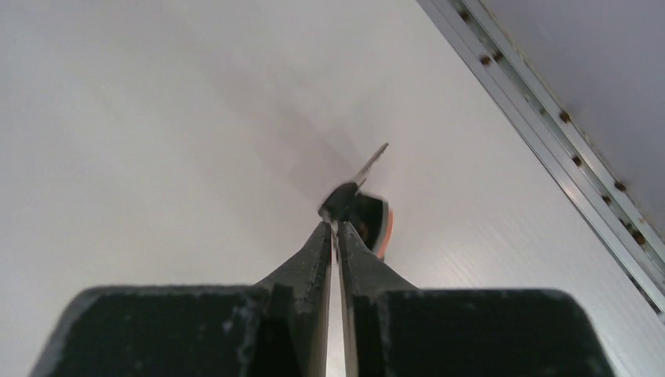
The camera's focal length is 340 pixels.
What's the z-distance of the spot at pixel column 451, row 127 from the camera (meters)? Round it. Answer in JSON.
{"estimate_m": 0.25}
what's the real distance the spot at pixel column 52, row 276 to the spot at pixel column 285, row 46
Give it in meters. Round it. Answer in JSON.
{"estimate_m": 0.27}
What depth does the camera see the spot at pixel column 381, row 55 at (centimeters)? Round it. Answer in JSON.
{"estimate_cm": 25}
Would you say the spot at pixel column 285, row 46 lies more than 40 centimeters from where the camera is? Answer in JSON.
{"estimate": false}
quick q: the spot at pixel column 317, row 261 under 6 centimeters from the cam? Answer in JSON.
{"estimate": false}
